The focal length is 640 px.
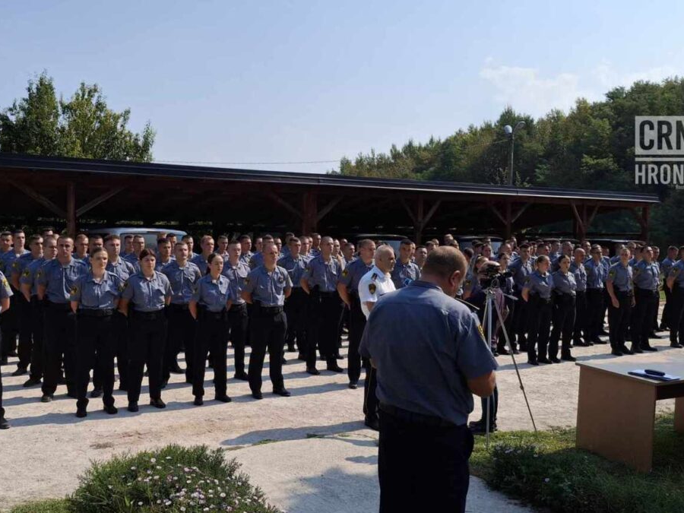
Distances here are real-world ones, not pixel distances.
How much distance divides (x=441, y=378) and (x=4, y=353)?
835 cm

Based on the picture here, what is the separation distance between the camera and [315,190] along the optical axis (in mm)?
16615

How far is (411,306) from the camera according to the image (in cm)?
325

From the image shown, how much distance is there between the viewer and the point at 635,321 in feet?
40.0

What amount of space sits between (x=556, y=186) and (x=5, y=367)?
5123cm

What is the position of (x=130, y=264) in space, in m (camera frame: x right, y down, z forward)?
(-3.11, 0.11, 9.27)

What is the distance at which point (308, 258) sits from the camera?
1083cm

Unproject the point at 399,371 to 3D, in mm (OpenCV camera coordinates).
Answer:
(290, 584, 3294)

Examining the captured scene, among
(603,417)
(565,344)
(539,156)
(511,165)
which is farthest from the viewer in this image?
(539,156)

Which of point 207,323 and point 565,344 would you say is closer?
point 207,323

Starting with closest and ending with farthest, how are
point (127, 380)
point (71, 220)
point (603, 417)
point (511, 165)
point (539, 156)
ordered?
point (603, 417) → point (127, 380) → point (71, 220) → point (511, 165) → point (539, 156)

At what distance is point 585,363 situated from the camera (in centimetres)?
627

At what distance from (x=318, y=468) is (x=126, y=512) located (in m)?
1.97

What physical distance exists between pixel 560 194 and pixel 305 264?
1382 centimetres

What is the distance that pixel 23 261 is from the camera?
881cm

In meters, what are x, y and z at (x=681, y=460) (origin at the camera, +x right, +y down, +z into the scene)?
(3.09, 1.86, 6.07)

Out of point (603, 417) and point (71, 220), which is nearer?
point (603, 417)

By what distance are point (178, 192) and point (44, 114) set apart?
16161mm

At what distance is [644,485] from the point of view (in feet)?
16.4

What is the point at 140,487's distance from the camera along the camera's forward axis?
3.84m

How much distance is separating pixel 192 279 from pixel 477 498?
15.7 feet

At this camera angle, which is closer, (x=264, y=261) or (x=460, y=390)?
(x=460, y=390)

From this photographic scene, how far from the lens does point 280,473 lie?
5.17m
